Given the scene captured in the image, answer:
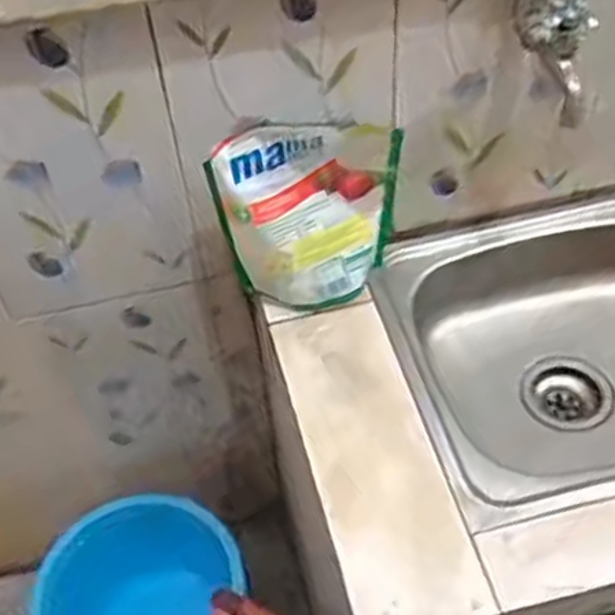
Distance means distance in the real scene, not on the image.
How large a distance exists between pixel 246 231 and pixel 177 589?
619 mm

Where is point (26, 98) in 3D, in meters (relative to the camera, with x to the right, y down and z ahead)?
(-0.279, -0.208, 0.847)

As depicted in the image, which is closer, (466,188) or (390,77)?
(390,77)

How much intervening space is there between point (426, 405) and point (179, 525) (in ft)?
1.75

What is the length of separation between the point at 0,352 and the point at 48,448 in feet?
0.75

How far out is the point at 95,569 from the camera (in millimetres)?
1259

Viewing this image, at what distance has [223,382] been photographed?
1.27 metres

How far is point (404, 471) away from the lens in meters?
0.89

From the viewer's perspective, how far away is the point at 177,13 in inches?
32.07

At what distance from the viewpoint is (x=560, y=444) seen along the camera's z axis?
1.10 meters

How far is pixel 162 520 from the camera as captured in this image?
130.3cm

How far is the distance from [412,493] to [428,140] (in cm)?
41.0

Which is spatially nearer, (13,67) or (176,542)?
(13,67)

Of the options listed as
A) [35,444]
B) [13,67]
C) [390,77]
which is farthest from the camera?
[35,444]

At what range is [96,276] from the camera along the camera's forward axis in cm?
105.2

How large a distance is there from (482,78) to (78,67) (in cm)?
43.1

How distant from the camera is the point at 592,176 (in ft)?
3.69

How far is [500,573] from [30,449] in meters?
0.75

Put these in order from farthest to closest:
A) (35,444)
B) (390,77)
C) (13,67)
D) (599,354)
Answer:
(35,444) > (599,354) > (390,77) > (13,67)

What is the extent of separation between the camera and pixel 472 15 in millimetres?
881

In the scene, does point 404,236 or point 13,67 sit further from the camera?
point 404,236

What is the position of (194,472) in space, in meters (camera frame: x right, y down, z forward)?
(-0.182, 0.265, 1.368)

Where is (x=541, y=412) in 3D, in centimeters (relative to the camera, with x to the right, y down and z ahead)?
(29.9, 13.4, 110.5)
